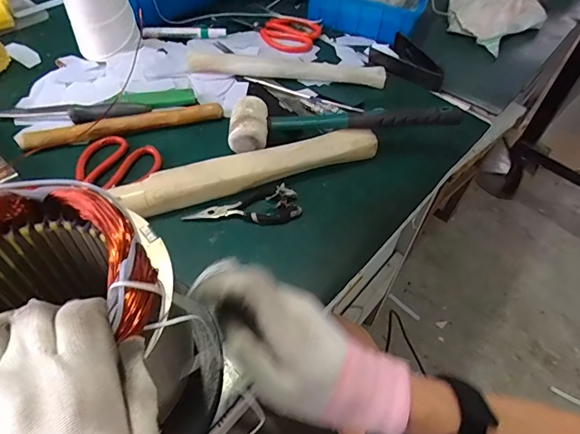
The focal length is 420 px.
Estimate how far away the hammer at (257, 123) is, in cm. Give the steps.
Opposite edges: (228, 141), (459, 111)
True size across the view ≈ 29.5 cm
Size in pixels = √((459 − 228)² + (141 − 111)²) = 233 px
Depth = focal length × true size ÷ size in pixels = 420 × 29.5 ÷ 233 = 53.2 cm
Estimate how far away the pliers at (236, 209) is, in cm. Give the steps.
Opposite edges: (181, 220), (284, 183)
True size across the view ≈ 12.3 cm
Size in pixels = √((284 − 181)² + (220 − 183)²) = 109 px
Depth = focal length × true size ÷ size in pixels = 420 × 12.3 ÷ 109 = 47.4 cm
